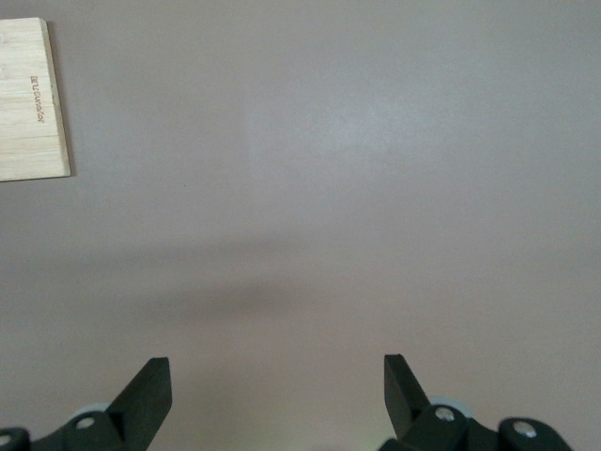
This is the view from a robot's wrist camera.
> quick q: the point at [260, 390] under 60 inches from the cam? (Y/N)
Y
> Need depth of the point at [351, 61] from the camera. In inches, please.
22.0 inches
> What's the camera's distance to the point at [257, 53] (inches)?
22.0 inches
